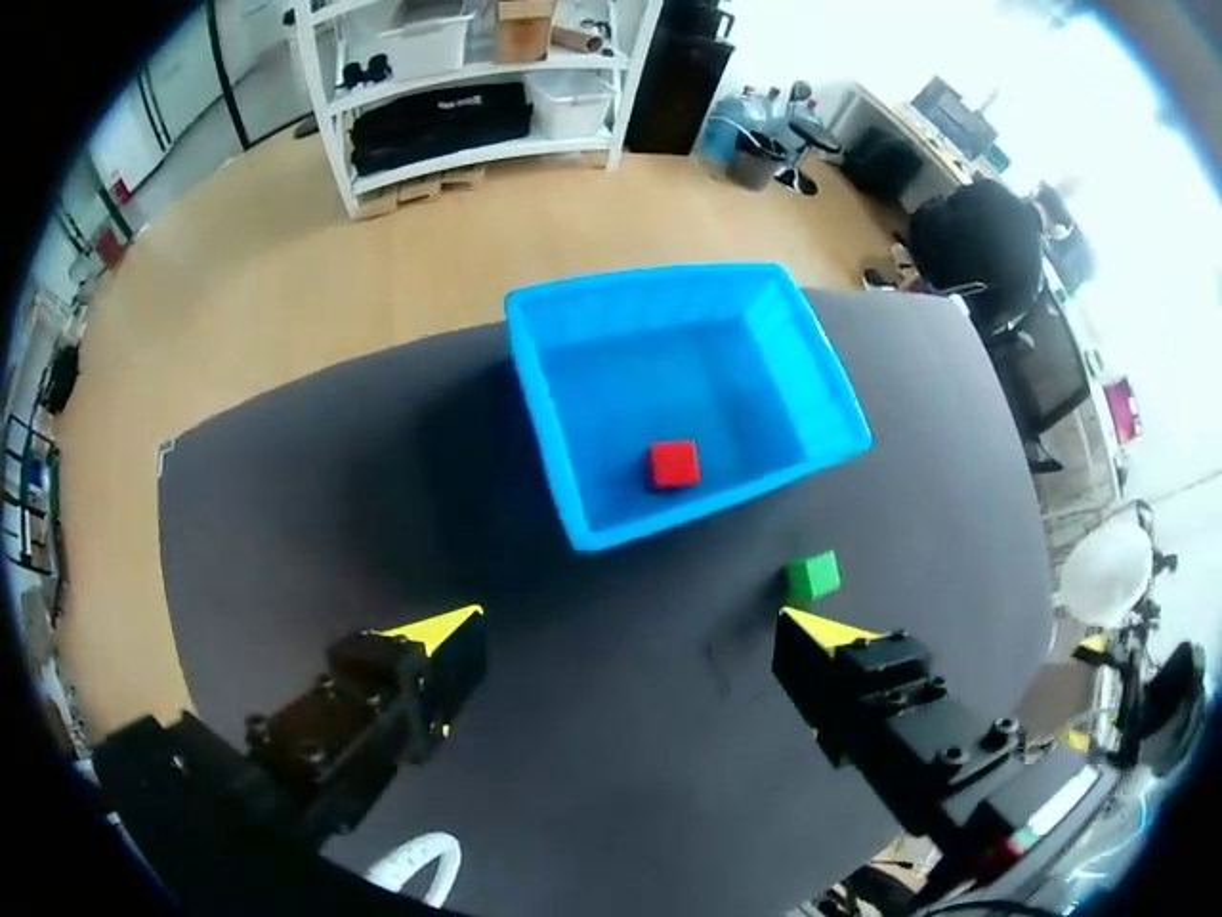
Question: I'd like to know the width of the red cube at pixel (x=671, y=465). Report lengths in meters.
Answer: ~0.035 meters

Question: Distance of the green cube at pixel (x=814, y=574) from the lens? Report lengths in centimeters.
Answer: ~26.9 centimeters

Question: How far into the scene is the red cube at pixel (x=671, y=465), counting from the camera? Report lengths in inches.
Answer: ~10.4 inches

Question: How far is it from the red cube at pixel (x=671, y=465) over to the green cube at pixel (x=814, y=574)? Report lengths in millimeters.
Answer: ~136 millimeters

